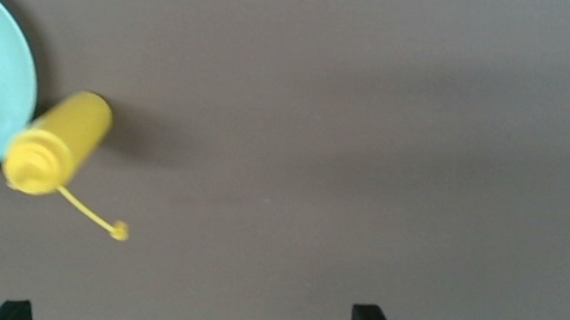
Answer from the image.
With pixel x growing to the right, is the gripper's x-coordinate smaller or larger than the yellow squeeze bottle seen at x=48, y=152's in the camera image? larger
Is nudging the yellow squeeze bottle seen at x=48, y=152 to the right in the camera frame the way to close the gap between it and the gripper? yes
